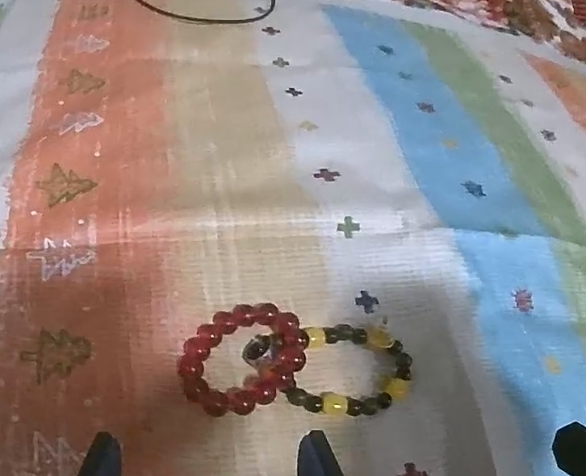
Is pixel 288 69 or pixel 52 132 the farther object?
pixel 288 69

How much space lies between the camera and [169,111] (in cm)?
39.9

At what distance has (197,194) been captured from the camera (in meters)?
0.345

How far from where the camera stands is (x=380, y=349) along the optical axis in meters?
0.298

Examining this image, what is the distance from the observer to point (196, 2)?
541mm

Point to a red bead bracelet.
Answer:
(243, 362)

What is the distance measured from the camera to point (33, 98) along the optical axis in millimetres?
378

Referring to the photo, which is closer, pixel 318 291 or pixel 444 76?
pixel 318 291

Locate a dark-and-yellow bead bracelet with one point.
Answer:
[352, 372]

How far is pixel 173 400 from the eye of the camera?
0.246 metres

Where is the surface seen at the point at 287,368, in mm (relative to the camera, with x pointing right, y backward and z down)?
(-2, -277, 74)

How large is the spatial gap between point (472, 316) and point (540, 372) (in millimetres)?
67

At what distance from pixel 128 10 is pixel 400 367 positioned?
1.539 ft

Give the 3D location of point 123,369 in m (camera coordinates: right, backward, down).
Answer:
(-0.091, -0.250, 0.070)

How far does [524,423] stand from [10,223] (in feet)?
1.195

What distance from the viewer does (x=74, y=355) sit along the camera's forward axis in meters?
0.246

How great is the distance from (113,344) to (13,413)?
69 mm

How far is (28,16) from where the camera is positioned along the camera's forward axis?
0.470 m

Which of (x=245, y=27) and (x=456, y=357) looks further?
(x=245, y=27)
